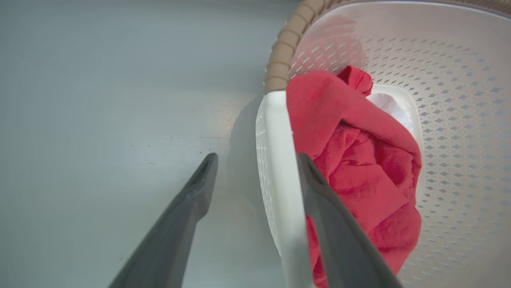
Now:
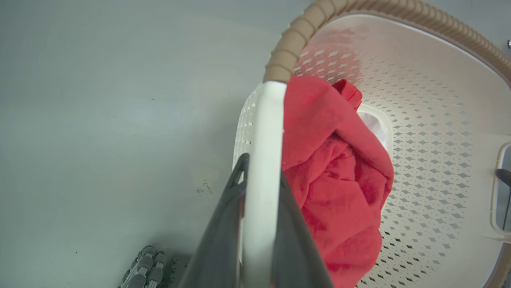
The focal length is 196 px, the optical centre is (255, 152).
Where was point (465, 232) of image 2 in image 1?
out of view
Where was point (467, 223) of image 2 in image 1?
out of view
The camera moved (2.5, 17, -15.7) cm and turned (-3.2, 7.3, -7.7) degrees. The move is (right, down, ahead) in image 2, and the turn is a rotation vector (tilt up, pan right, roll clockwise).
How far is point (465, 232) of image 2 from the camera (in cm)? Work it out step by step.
In image 1: out of view, so can't triangulate
Depth by eye ≈ 20.2 cm
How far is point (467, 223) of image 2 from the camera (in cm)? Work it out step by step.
In image 1: out of view, so can't triangulate
Depth by eye ≈ 20.2 cm
